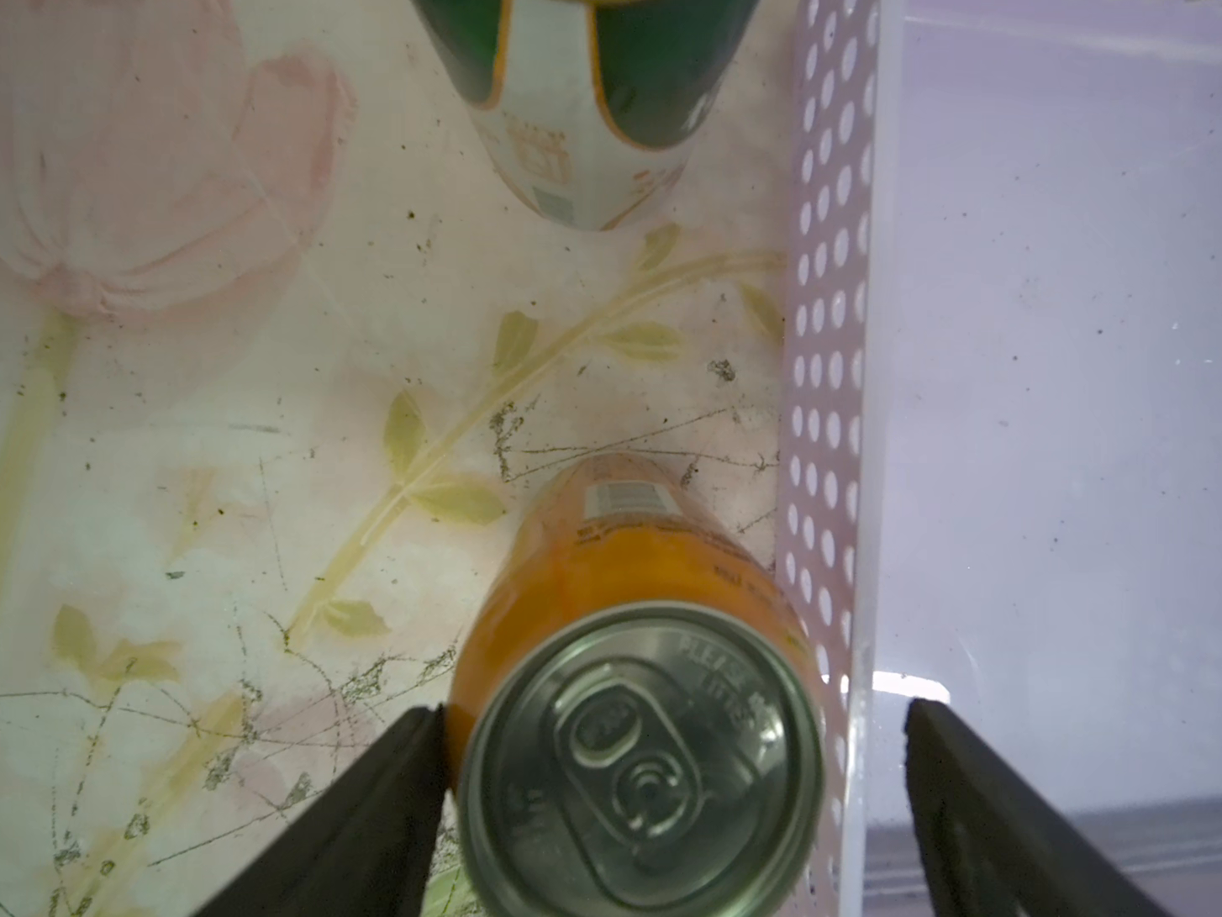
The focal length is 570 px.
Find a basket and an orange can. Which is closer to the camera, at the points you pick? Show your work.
Basket: pixel (1135, 515), depth ≈ 22.1 cm
Orange can: pixel (631, 725), depth ≈ 8.1 cm
Depths: 8.1 < 22.1
Answer: orange can
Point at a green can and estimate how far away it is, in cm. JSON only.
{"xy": [587, 24], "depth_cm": 8.0}
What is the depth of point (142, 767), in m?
0.180
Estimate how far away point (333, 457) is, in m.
0.183
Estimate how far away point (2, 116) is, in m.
0.166
